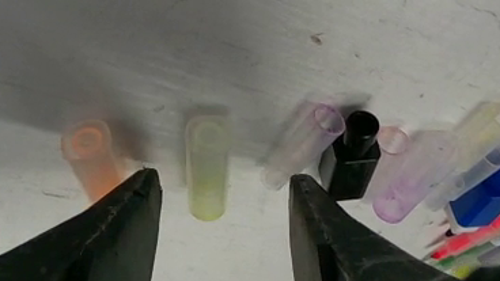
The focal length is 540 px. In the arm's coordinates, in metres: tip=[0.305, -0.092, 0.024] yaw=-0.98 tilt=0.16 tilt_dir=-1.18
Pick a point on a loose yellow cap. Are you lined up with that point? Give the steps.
Loose yellow cap: pixel (207, 163)
Where the gripper would land: (217, 158)
Offset right in the picture: about -0.004 m
Offset up in the picture: about -0.002 m
Picture right, in the arm's axes = (cos(yaw), sin(yaw)) = (cos(-0.98), sin(-0.98)) = (0.557, -0.830)
Picture up, in the arm's axes = (-sin(yaw), cos(yaw)) = (0.830, 0.557)
Move = offset right * picture right + offset up * picture up = -0.004 * (0.557, -0.830) + (-0.002) * (0.830, 0.557) = (-0.004, 0.002) m
New position = tip + move = (0.305, -0.092) + (-0.004, 0.002) = (0.301, -0.090) m
Length of the move = sqrt((-0.004)^2 + 0.002^2) = 0.004 m
Lined up (within 0.02 m)? 0.004 < 0.02, so yes
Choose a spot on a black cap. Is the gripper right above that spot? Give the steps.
Black cap: pixel (353, 154)
Where the gripper would land: (217, 158)
Offset right in the picture: about 0.037 m
Offset up in the picture: about 0.007 m
Picture right, in the arm's axes = (cos(yaw), sin(yaw)) = (cos(-0.98), sin(-0.98)) = (0.557, -0.830)
Picture up, in the arm's axes = (-sin(yaw), cos(yaw)) = (0.830, 0.557)
Move = offset right * picture right + offset up * picture up = 0.037 * (0.557, -0.830) + 0.007 * (0.830, 0.557) = (0.026, -0.027) m
New position = tip + move = (0.305, -0.092) + (0.026, -0.027) = (0.331, -0.119) m
Length of the move = sqrt(0.026^2 + (-0.027)^2) = 0.037 m
Lined up (within 0.02 m)? 0.037 >= 0.02, so no
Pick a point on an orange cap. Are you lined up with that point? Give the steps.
Orange cap: pixel (88, 150)
Where the gripper would land: (217, 158)
Offset right in the picture: about -0.033 m
Offset up in the picture: about 0.017 m
Picture right, in the arm's axes = (cos(yaw), sin(yaw)) = (cos(-0.98), sin(-0.98)) = (0.557, -0.830)
Picture up, in the arm's axes = (-sin(yaw), cos(yaw)) = (0.830, 0.557)
Move = offset right * picture right + offset up * picture up = -0.033 * (0.557, -0.830) + 0.017 * (0.830, 0.557) = (-0.004, 0.037) m
New position = tip + move = (0.305, -0.092) + (-0.004, 0.037) = (0.301, -0.055) m
Length of the move = sqrt((-0.004)^2 + 0.037^2) = 0.037 m
Lined up (within 0.02 m)? 0.037 >= 0.02, so no
